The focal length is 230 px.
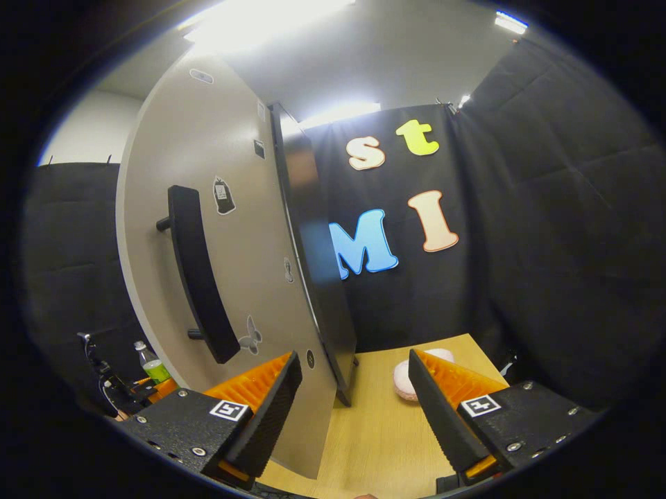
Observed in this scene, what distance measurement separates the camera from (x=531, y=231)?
0.536 metres

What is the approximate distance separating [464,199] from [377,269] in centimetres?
54.1

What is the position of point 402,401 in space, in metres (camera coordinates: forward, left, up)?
(0.428, -0.169, -0.449)

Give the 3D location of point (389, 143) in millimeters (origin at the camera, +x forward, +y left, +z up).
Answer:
(1020, -284, 634)

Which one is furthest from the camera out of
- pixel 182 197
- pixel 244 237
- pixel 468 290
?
pixel 468 290

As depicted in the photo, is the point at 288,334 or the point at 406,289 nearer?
the point at 288,334

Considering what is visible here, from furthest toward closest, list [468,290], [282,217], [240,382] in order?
[468,290], [282,217], [240,382]

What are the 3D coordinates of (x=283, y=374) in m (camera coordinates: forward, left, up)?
(0.104, 0.029, -0.079)

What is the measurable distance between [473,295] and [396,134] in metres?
0.997

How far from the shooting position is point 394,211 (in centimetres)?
94.7

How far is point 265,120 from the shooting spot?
404mm

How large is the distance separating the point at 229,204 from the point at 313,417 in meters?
0.401

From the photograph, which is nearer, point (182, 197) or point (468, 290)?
point (182, 197)

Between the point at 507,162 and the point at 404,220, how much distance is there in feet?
1.776

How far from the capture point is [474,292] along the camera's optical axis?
798 millimetres

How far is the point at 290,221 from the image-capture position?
1.392ft

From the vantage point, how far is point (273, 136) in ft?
1.412

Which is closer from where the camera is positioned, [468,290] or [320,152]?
[468,290]

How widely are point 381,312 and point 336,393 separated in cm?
51.7

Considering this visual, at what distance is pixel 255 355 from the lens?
0.214 metres

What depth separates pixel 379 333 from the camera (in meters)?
0.904

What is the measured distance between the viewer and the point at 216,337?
13.4cm

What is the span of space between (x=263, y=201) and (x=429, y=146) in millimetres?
991
